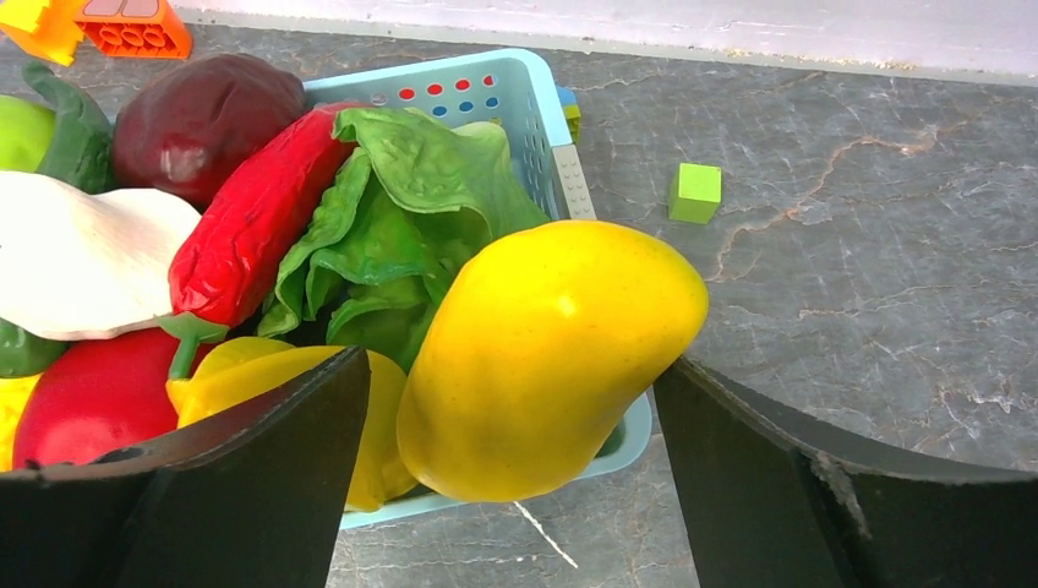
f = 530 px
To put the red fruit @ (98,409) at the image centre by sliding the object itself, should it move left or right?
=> Right.
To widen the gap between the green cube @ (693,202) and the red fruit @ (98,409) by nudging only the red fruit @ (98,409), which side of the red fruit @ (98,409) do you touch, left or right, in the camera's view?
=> Right.
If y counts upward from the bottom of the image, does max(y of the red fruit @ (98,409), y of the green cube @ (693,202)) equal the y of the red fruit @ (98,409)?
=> No.
